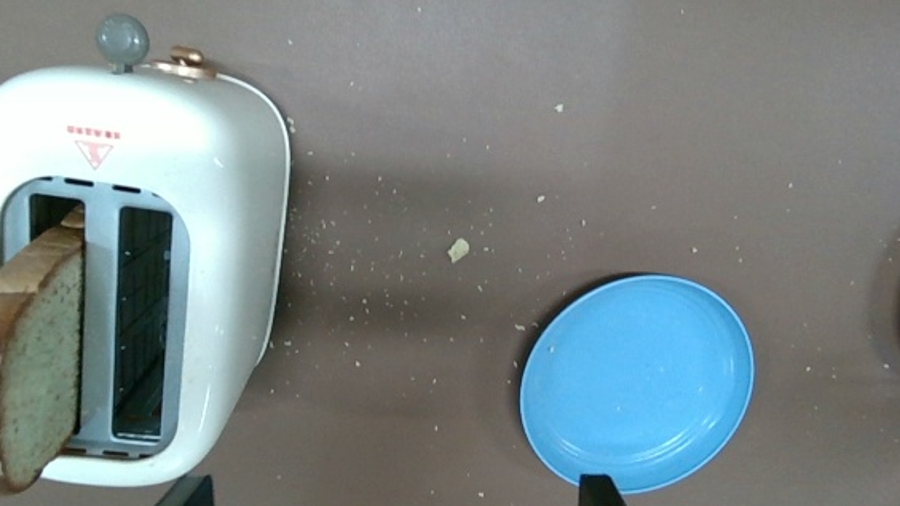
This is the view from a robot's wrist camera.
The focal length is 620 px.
(1) would the blue plate at [635, 380] be more than 10 cm across
Answer yes or no.
Solution: Yes
(2) Compute the norm of the vector from the blue plate at [635, 380] to the small red warning triangle at [93, 154]. Give it in centimetres. Leave out the unit.
Solution: 43.4
